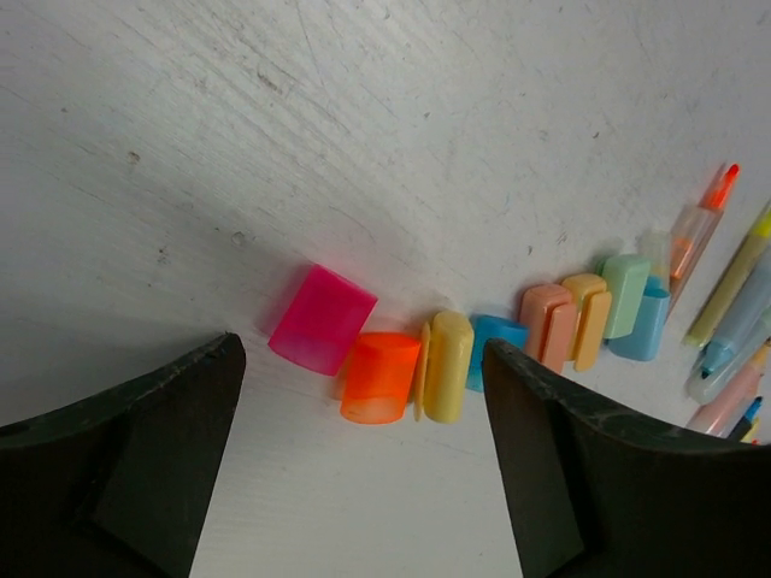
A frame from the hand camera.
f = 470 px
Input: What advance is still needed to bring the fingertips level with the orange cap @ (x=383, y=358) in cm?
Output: Approx. 0.7 centimetres
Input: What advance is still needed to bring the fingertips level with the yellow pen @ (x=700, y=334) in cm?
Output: Approx. 9.1 centimetres
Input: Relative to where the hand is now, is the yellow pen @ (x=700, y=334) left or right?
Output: Right
